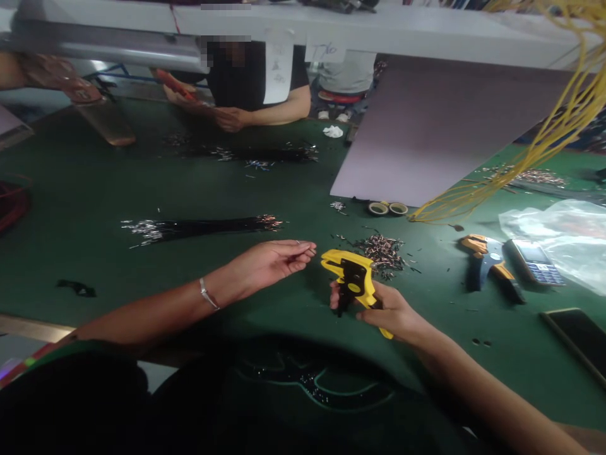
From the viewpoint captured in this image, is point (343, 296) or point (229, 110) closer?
point (343, 296)

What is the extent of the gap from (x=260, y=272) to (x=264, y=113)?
709mm

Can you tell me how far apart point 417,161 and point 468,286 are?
33.1cm

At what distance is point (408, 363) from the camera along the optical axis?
1.038 ft

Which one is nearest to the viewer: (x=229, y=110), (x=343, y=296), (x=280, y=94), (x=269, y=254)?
(x=280, y=94)

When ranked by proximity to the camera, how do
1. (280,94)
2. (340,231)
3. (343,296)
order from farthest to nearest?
(340,231), (343,296), (280,94)

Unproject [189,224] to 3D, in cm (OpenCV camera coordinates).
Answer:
(-24.9, -0.7, 41.5)

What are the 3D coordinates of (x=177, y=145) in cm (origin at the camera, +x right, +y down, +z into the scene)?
(-38.4, -32.9, 58.2)

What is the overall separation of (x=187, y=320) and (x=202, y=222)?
260mm

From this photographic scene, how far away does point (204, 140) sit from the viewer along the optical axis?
611 mm

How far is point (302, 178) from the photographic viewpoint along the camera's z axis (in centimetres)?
55.3

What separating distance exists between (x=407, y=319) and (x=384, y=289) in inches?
1.98

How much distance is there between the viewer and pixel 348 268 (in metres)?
0.260

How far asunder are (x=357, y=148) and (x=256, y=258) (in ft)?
1.057

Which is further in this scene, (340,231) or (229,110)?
(229,110)

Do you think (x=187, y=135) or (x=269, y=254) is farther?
(x=187, y=135)

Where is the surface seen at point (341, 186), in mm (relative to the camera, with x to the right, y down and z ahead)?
(89, -130, 492)

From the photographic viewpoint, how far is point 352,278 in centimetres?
26.3

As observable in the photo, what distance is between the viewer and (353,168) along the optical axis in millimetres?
436

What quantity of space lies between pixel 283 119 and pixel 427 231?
655mm

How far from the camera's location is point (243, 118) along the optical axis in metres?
0.636

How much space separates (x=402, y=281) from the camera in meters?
0.399

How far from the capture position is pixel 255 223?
43.4 cm
